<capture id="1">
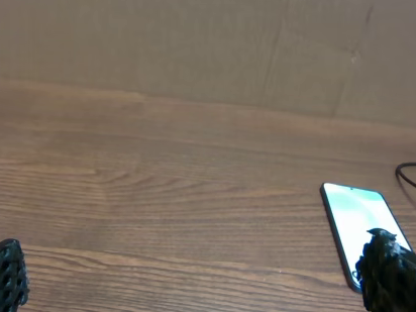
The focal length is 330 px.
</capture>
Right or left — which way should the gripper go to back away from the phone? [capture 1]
Left.
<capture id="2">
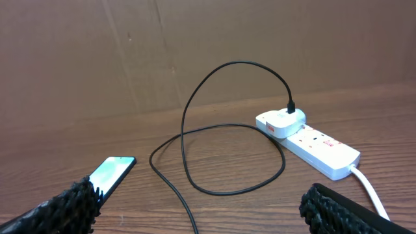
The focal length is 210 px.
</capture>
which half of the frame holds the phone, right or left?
Left.
